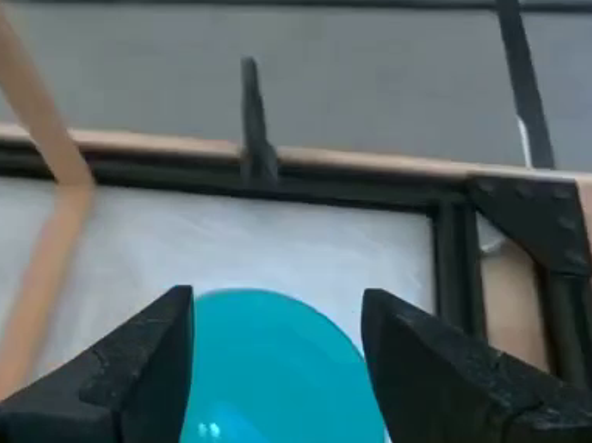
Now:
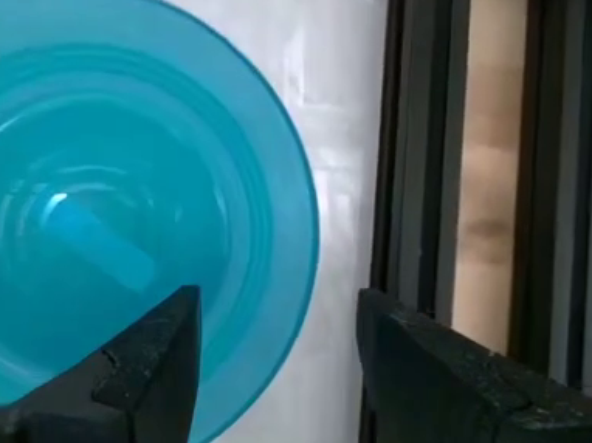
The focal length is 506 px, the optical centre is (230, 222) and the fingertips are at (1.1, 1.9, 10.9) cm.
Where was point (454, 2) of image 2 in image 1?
[472, 291]
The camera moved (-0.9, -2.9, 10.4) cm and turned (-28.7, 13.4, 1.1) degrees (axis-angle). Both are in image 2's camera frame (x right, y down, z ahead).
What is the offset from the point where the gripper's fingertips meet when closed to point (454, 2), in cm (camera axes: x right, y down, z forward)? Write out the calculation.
Match in image 1: (472, 291)
Lens distortion: small
Without the rotation = (472, 291) rotated by (28.7, -13.4, -1.1) degrees = (346, 29)
Parallax in x = 346 − 454 = -108 px
Pixels from centre = 346 − 230 = 116 px
Depth = (focal length × move right − pixels from centre × move ahead) / parallax = (506 × (-0.9) − 116 × 10.4) / (-108) = (-455.4 − 1206.4) / (-108) = -1661.8 / (-108) = 15.4 cm
Right of the camera = (x − centre x) × depth / focal length = (454 − 230) × 15.4 / 506 = 6.8 cm
Down from the camera = (y − centre y) × depth / focal length = (2 − 222) × 15.4 / 506 = -6.7 cm
From the fingertips = (right, down, depth) − fingertips = (6.8, -6.7, 15.4) − (1.1, 1.9, 10.9) = (5.7, -8.6, 4.5) cm
Between the fingers? no
